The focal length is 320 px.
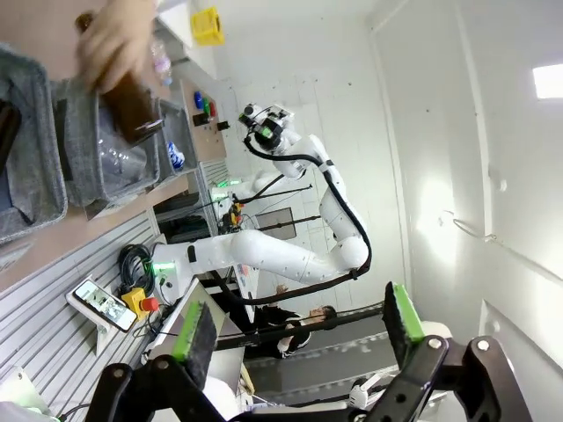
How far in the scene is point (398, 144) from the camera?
3693 mm

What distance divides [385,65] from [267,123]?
3.084 meters

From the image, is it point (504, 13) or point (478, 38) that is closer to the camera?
point (504, 13)

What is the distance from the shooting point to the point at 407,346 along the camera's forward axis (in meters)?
0.100

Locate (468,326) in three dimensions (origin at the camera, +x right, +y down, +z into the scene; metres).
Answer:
(1.852, 1.088, 2.639)

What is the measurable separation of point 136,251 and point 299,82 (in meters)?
3.413

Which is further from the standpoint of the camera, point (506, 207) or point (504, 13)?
point (506, 207)

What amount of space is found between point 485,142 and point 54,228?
2435 millimetres

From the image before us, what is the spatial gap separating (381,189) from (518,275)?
237.2 centimetres

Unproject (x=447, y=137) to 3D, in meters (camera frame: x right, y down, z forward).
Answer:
(1.456, -0.692, 2.471)

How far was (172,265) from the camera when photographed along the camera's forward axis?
1004 mm

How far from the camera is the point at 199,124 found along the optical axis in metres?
2.215

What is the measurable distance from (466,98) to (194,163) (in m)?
2.074

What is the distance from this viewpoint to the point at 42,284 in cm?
49.0

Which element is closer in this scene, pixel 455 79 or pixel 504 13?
pixel 504 13

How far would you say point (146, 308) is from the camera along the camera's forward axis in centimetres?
78.6

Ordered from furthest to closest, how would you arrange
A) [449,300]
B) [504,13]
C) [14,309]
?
[449,300], [504,13], [14,309]

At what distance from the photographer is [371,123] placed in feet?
12.462

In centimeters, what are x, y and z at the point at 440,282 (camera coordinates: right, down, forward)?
(177.9, 73.9, 320.5)

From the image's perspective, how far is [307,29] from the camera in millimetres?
3521

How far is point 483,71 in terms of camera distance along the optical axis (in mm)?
1709

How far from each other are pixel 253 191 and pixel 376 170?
86.81 inches

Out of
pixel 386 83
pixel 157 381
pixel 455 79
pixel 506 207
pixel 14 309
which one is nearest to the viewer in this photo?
pixel 157 381
